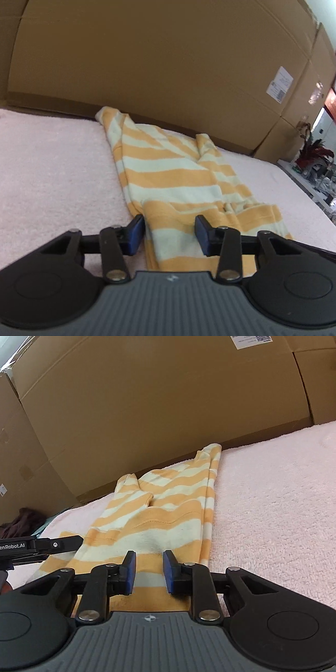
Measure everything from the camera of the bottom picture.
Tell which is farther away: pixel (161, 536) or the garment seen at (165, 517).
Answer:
The garment seen at (165, 517) is the more distant one.
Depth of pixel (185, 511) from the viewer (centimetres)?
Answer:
That's 20.9 centimetres.
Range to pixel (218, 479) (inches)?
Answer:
11.3 inches.
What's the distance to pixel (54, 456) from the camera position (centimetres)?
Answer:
The camera is 48.8 centimetres from pixel (54, 456).
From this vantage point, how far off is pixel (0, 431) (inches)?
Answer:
I'd estimate 19.8 inches.
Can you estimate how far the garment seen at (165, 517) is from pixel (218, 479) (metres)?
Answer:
roughly 0.122 metres
